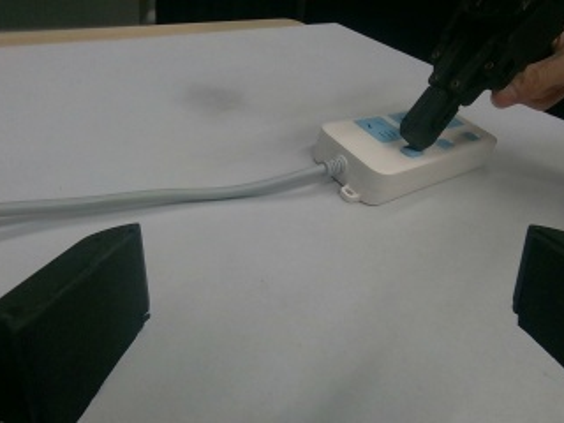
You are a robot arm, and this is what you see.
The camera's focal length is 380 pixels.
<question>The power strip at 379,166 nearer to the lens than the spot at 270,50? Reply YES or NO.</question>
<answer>YES</answer>
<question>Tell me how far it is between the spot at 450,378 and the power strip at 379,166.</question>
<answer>Just about 0.136 meters.</answer>
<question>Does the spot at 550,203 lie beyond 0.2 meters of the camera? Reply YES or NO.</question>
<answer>YES</answer>
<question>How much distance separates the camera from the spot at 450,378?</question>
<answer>Approximately 0.178 meters.</answer>
